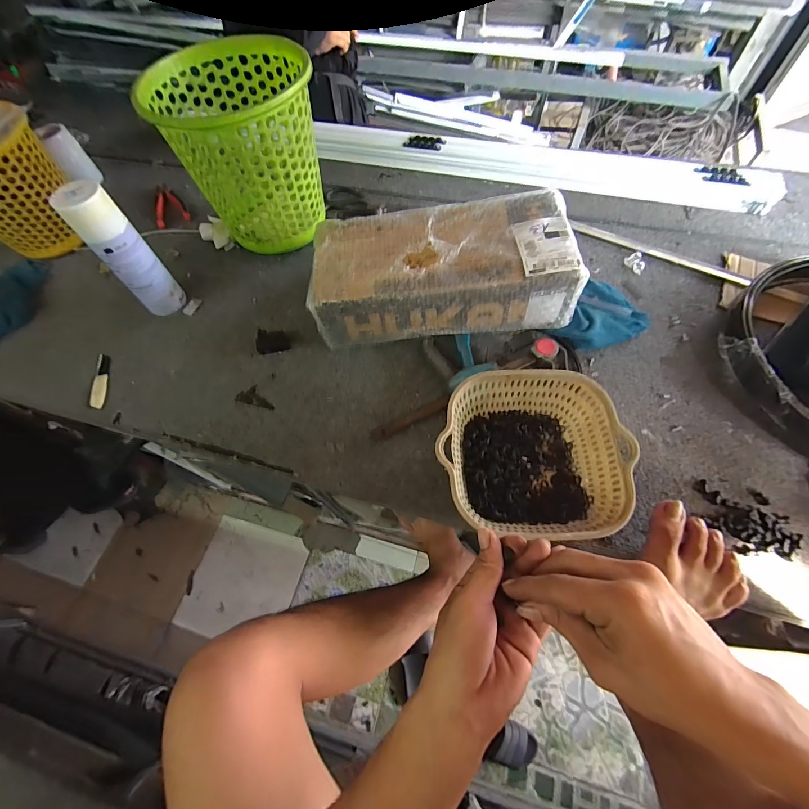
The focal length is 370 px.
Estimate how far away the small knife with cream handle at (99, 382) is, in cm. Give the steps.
Edge pixels: (106, 355), (95, 409)
Actual span parallel to the image plane ≈ 9.2 cm
Span in the image = √((106 − 95)² + (409 − 355)²) = 55 px
Depth = focal length × actual span ÷ span in the image = 370 × 9.2 ÷ 55 = 61.9 cm
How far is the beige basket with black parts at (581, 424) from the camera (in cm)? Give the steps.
Edge pixels: (434, 452), (640, 452)
Actual span parallel to the image plane ≈ 25.5 cm
Span in the image = 640 − 434 = 206 px
Depth = focal length × actual span ÷ span in the image = 370 × 25.5 ÷ 206 = 45.8 cm
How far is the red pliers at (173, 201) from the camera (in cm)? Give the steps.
Edge pixels: (163, 185), (163, 230)
Actual span parallel to the image plane ≈ 9.5 cm
Span in the image = 230 − 185 = 45 px
Depth = focal length × actual span ÷ span in the image = 370 × 9.5 ÷ 45 = 78.1 cm
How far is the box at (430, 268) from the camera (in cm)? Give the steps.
Edge pixels: (306, 296), (588, 269)
Actual span parallel to the image plane ≈ 43.3 cm
Span in the image = √((588 − 306)² + (296 − 269)²) = 283 px
Depth = focal length × actual span ÷ span in the image = 370 × 43.3 ÷ 283 = 56.6 cm
